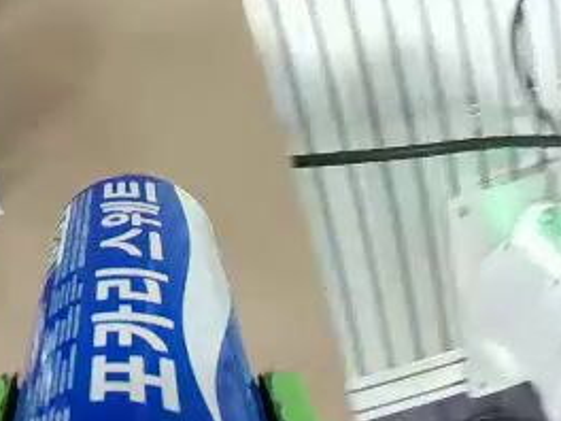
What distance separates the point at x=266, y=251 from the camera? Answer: 52.3 cm
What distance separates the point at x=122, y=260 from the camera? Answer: 15.7 cm
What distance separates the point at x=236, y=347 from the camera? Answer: 14.9 cm
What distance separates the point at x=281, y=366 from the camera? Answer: 56.6 cm
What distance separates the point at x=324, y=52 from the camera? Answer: 60.3 cm
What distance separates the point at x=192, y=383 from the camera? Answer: 12.3 cm
